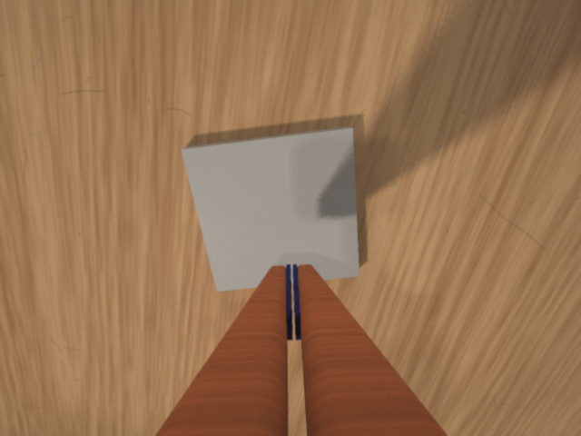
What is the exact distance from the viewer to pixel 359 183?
0.127 m

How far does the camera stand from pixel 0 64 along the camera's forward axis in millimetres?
109

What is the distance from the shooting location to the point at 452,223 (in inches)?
5.30

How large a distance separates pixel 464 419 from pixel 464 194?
0.457 feet

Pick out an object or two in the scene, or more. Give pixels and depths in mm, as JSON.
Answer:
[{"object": "tile", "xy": [276, 204], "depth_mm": 125}]

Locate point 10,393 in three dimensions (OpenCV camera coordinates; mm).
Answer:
(-150, 94, 170)

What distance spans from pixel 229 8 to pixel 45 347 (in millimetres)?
176

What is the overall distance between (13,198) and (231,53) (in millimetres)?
106

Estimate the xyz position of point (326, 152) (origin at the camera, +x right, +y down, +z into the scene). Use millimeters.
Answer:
(13, -24, 117)

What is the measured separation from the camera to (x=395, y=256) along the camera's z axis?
14.0 centimetres

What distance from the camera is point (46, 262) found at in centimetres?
13.9

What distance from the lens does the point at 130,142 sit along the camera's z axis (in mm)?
120

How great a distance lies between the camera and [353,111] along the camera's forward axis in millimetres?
116

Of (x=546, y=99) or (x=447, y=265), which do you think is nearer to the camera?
(x=546, y=99)

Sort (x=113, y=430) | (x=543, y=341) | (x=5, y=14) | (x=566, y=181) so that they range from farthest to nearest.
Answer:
(x=113, y=430), (x=543, y=341), (x=566, y=181), (x=5, y=14)

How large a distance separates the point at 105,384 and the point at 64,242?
0.277 ft

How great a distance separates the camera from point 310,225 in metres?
0.128
